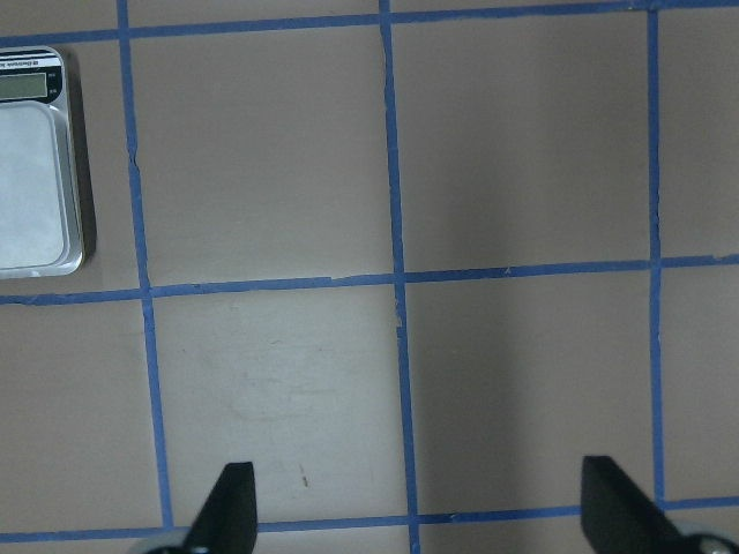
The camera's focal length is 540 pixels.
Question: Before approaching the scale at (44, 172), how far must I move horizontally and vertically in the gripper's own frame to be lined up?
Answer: left by 29.9cm / up by 11.5cm

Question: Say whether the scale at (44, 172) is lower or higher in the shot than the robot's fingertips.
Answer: higher

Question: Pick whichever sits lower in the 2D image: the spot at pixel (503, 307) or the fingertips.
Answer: the fingertips

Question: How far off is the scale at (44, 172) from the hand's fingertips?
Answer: approximately 44.9cm

